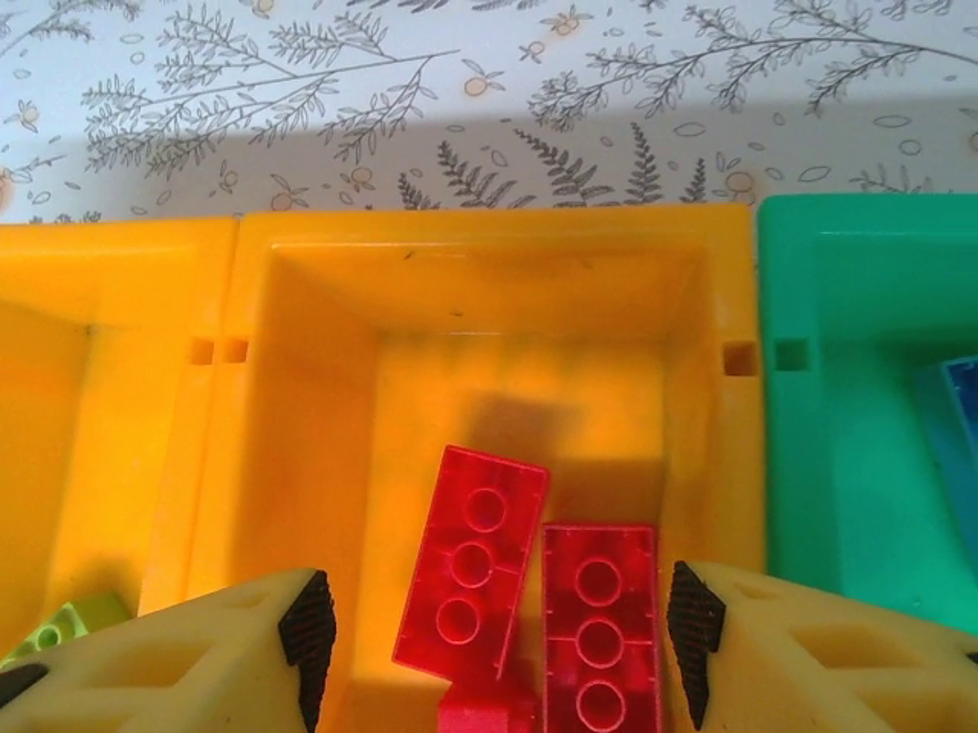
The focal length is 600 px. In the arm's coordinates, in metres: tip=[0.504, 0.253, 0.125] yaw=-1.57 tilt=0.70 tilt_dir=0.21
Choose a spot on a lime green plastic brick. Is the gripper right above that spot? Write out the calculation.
Lime green plastic brick: at (83, 617)
Going straight down, the gripper lands at: (547, 557)
Error right in the picture ≈ -0.153 m
Error up in the picture ≈ -0.020 m
Picture right, in the arm's axes = (cos(yaw), sin(yaw)) = (cos(-1.57), sin(-1.57)) = (0.001, -1.000)
Picture up, in the arm's axes = (-sin(yaw), cos(yaw)) = (1.000, 0.001)
Move = error right × picture right + error up × picture up = -0.153 × (0.001, -1.000) + (-0.020) × (1.000, 0.001) = (-0.020, 0.153) m
Target = tip + move = (0.504, 0.253) + (-0.020, 0.153) = (0.484, 0.406) m
Length of the move = √((-0.020)² + 0.153²) = 0.154 m
Lined up (within 0.02 m)? 0.154 ≥ 0.02, so no
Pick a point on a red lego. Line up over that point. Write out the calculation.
Red lego: at (599, 565)
Going straight down, the gripper lands at: (547, 557)
Error right in the picture ≈ 0.014 m
Error up in the picture ≈ -0.003 m
Picture right, in the arm's axes = (cos(yaw), sin(yaw)) = (cos(-1.57), sin(-1.57)) = (0.001, -1.000)
Picture up, in the arm's axes = (-sin(yaw), cos(yaw)) = (1.000, 0.001)
Move = error right × picture right + error up × picture up = 0.014 × (0.001, -1.000) + (-0.003) × (1.000, 0.001) = (-0.003, -0.014) m
Target = tip + move = (0.504, 0.253) + (-0.003, -0.014) = (0.501, 0.239) m
Length of the move = √((-0.003)² + (-0.014)²) = 0.014 m
Lined up before moving (within 0.02 m)? 0.014 < 0.02, so yes
